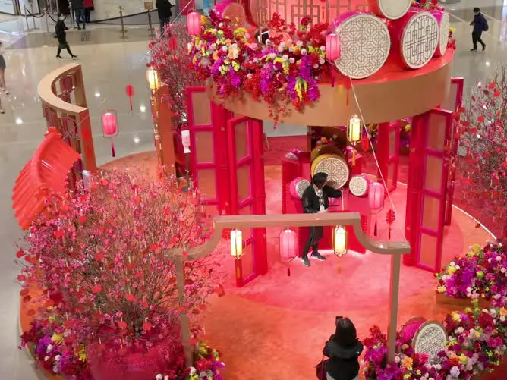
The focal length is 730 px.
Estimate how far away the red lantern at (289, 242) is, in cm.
675.8
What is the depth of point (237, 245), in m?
6.65
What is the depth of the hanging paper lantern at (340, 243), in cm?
659.0
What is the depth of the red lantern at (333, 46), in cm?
687.1
